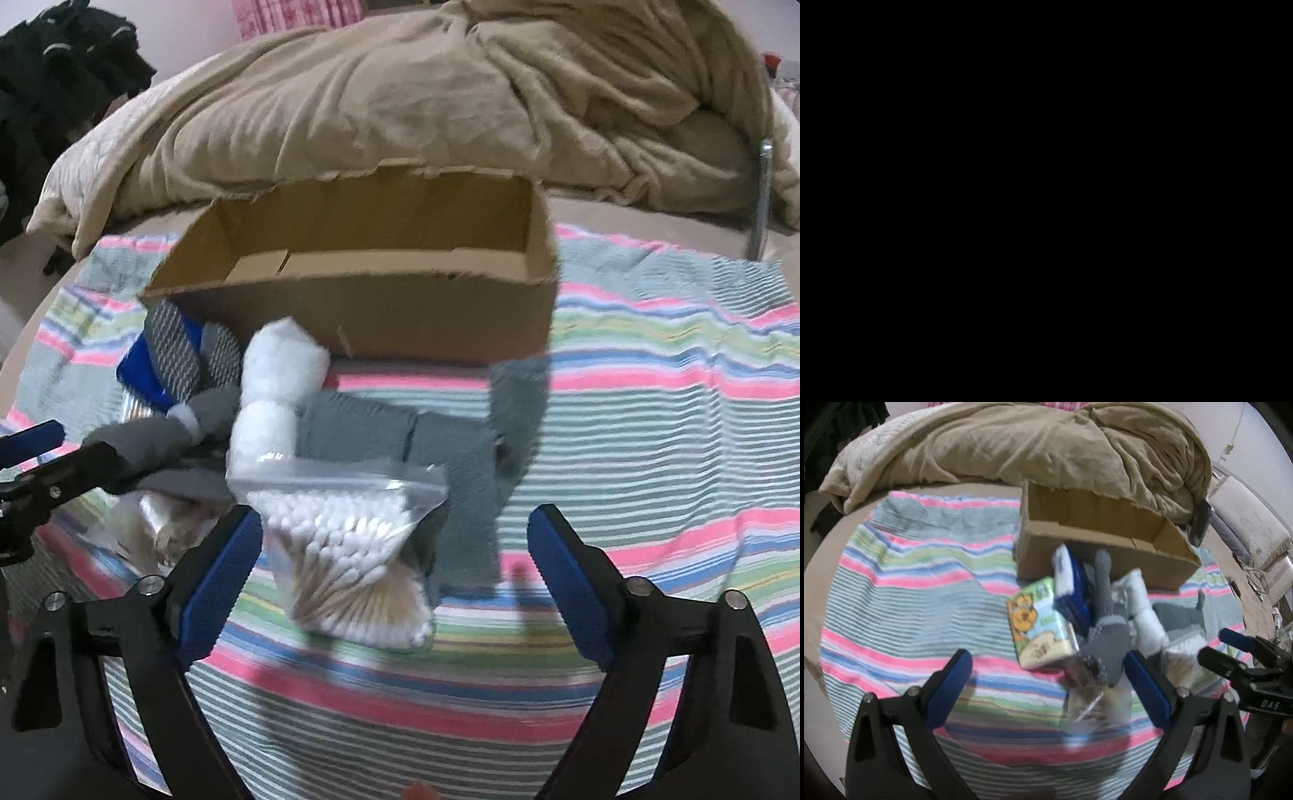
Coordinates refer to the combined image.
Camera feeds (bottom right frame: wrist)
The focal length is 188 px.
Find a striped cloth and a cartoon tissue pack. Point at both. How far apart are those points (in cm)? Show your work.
Striped cloth: pixel (905, 591), depth ≈ 17.3 cm
Cartoon tissue pack: pixel (1039, 625), depth ≈ 14.2 cm
Gap across the image ≈ 16.2 cm
Depth gap = 17.3 - 14.2 = 3.1 cm
Total distance = √(gap across the image² + depth gap²) = √(16.2² + 3.1²) = 16.5 cm
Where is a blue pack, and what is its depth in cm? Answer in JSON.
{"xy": [1071, 588], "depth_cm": 12.8}
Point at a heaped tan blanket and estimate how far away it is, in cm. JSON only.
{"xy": [1018, 441], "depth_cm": 30.7}
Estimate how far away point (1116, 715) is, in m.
0.122
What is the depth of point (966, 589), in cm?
17.1
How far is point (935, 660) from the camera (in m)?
0.142
